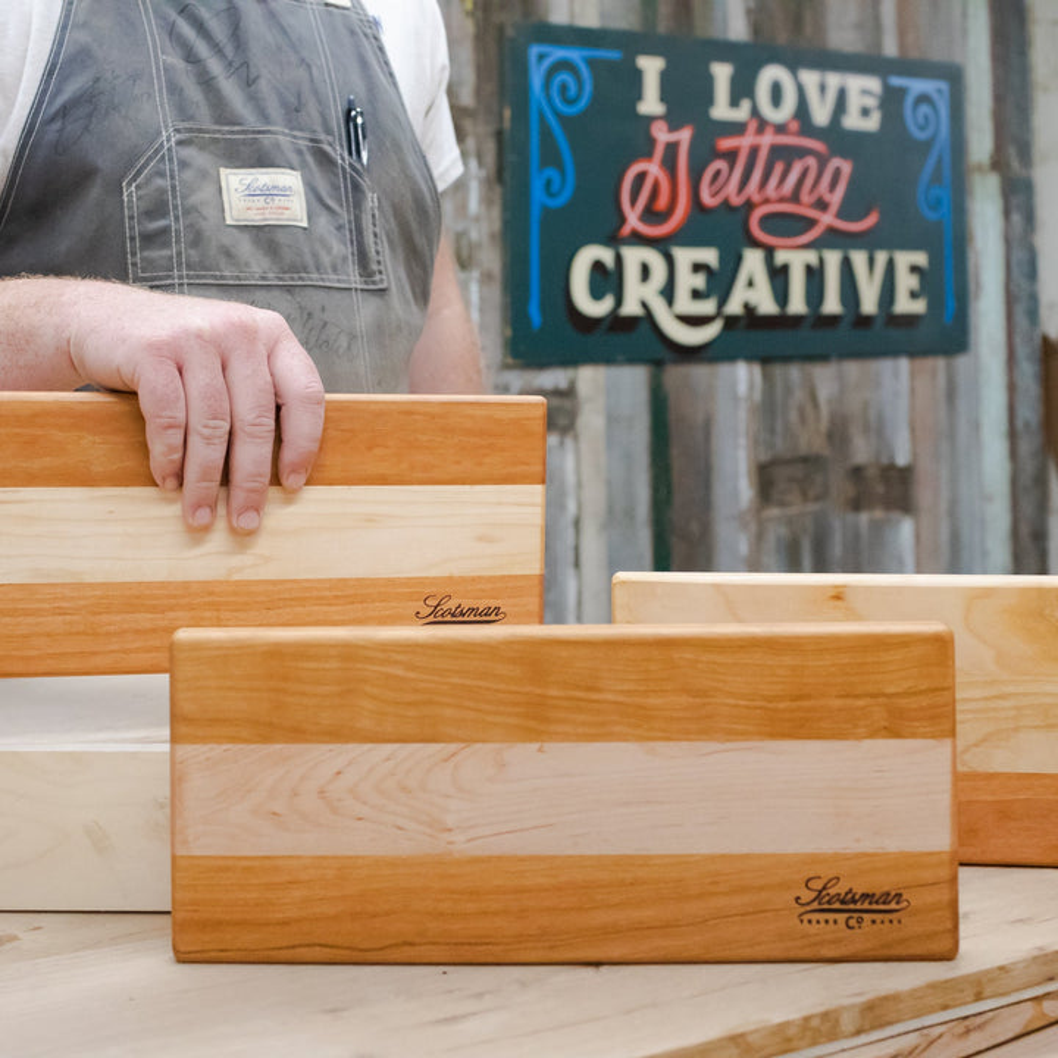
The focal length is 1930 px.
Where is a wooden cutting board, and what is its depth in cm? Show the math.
Position in the image: (565, 795)
Endpoints: (177, 795), (947, 789)
Size in the image = √((947 − 177)² + (795 − 789)²) = 770 px
Physical size ≈ 35.6 cm
Depth = focal length × physical size / size in the image = 1930 × 35.6 / 770 = 89.2 cm
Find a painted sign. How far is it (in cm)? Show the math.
Position in the image: (729, 200)
Endpoints: (504, 187), (963, 218)
Size in the image = √((963 − 504)² + (218 − 187)²) = 460 px
Physical size ≈ 57.3 cm
Depth = focal length × physical size / size in the image = 1930 × 57.3 / 460 = 240.4 cm
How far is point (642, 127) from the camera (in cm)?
232.7
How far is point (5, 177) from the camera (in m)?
1.274
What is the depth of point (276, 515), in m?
1.051
